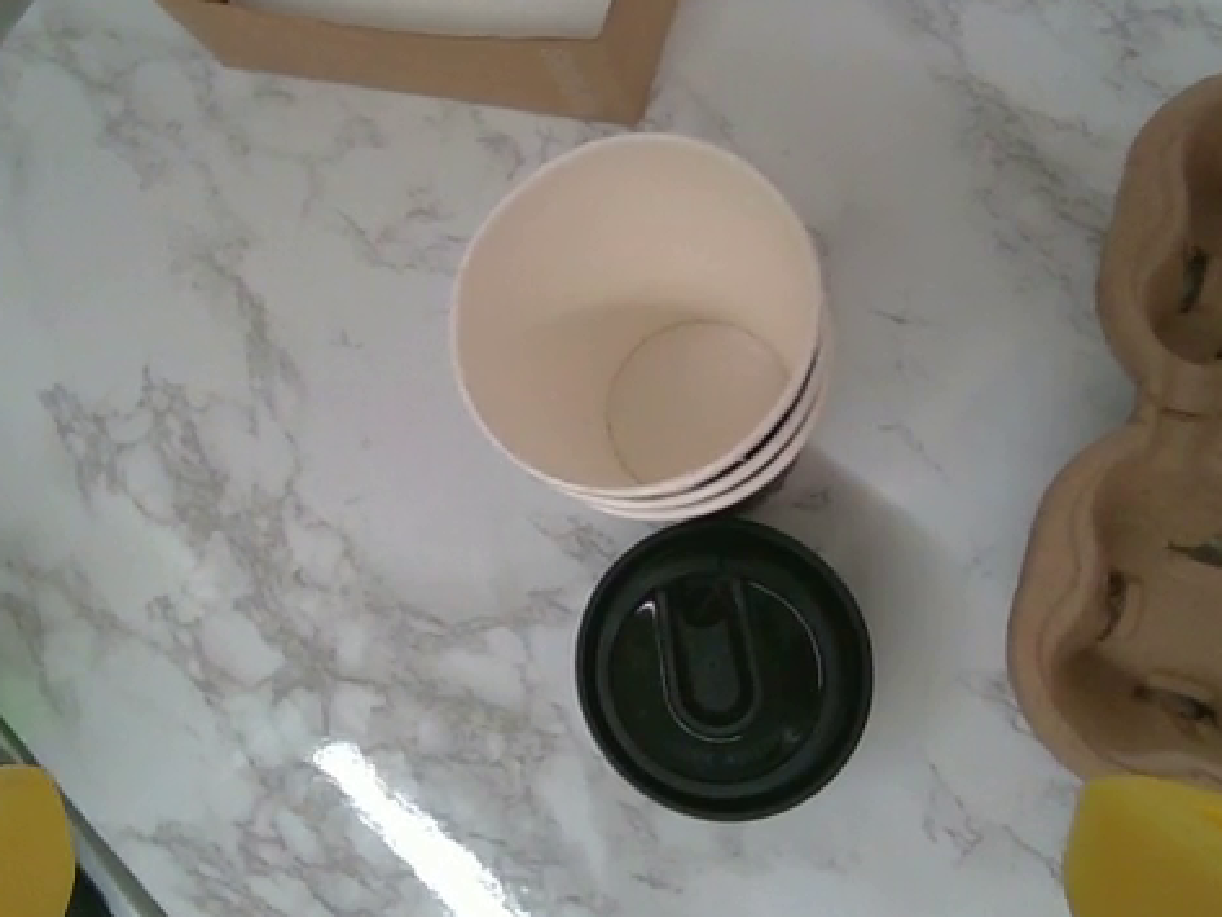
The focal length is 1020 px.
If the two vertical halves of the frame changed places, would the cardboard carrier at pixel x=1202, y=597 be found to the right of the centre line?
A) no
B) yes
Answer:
A) no
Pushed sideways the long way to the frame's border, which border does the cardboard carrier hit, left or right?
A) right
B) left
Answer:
B) left
